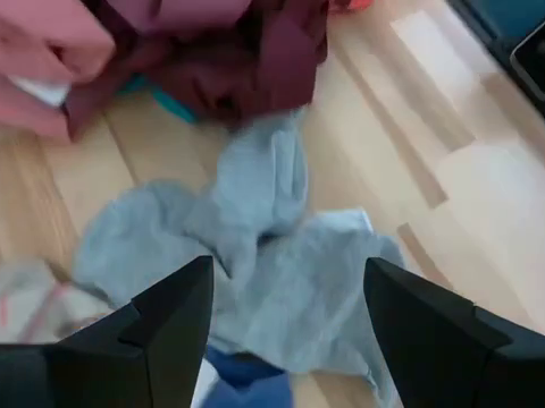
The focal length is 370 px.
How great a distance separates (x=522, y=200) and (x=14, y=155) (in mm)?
333

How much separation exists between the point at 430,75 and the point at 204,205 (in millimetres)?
199

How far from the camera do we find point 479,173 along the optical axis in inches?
9.92

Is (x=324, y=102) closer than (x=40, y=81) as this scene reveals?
No

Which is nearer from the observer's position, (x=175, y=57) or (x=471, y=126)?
(x=175, y=57)

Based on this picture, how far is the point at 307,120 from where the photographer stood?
0.252 meters

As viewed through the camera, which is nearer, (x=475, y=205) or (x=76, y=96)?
(x=76, y=96)

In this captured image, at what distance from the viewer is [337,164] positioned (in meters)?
0.245

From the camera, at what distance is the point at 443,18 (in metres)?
0.288

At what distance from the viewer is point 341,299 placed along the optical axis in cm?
19.2

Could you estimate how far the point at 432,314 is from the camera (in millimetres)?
72

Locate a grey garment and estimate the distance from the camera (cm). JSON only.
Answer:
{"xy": [265, 249], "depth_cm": 20.4}

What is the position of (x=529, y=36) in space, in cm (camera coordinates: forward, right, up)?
(25.0, 17.0, 11.1)

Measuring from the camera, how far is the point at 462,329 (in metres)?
0.064

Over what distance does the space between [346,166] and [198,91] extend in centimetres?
10.7

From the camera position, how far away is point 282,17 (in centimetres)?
21.6

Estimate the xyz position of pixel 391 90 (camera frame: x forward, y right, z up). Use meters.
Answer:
(0.265, 0.084, 0.081)

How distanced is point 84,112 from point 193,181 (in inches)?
3.12
